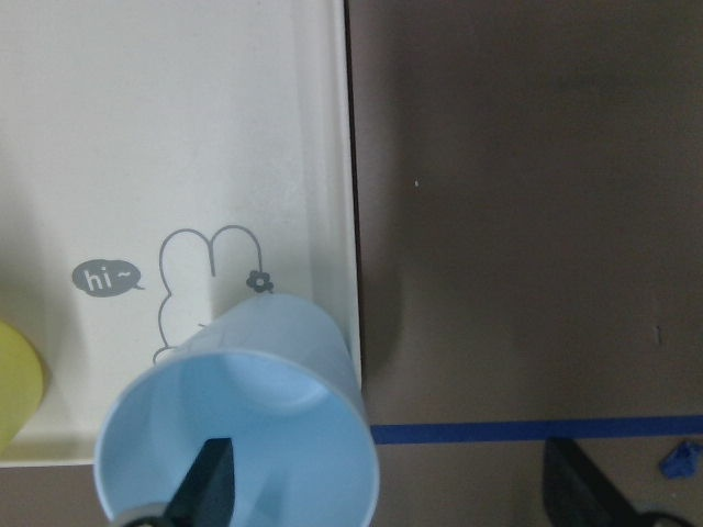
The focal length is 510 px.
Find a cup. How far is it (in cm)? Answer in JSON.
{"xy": [265, 379], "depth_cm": 21.7}
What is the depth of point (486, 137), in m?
0.198
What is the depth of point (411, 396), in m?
0.225
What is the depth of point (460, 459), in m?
0.233
